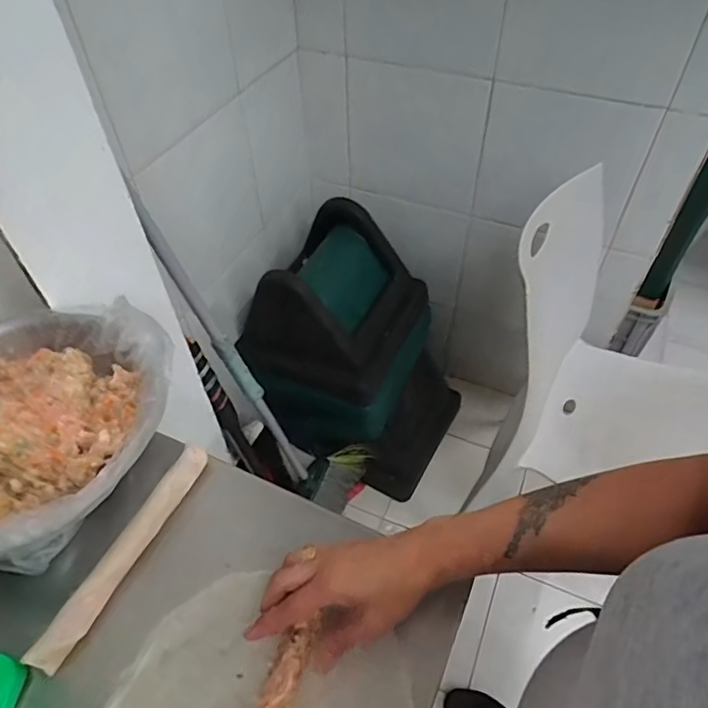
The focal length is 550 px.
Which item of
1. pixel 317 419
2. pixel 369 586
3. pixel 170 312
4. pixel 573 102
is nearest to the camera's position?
pixel 369 586

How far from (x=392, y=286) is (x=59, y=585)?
1013mm

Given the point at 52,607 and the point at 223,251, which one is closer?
the point at 52,607

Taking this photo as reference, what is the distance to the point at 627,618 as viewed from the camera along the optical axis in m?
0.246

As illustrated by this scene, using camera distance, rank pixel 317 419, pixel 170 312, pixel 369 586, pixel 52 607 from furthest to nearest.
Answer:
pixel 317 419 → pixel 170 312 → pixel 52 607 → pixel 369 586

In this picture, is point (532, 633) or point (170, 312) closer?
point (170, 312)

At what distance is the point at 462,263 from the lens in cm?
146.2

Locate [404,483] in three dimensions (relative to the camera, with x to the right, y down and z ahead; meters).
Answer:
(0.133, 0.341, 1.440)

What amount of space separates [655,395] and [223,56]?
39.95 inches

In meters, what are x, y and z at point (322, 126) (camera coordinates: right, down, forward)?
(-0.075, -0.550, 1.324)

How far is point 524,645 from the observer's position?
1.152 meters

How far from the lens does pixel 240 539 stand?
0.545 m

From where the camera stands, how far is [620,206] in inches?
39.32

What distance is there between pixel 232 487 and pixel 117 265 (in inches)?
12.61

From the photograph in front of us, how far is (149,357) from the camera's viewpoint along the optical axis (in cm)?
54.4

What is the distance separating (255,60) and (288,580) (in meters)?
1.161

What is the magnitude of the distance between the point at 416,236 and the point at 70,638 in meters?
1.183

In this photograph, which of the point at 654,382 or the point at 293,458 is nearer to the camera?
the point at 654,382

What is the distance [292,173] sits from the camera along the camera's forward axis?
139.6cm

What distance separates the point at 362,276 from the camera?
1337mm

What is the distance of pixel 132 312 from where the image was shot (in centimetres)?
52.7

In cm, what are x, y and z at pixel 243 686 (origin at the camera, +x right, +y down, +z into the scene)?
(-8.5, 25.5, 41.9)

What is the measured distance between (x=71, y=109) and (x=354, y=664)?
570mm
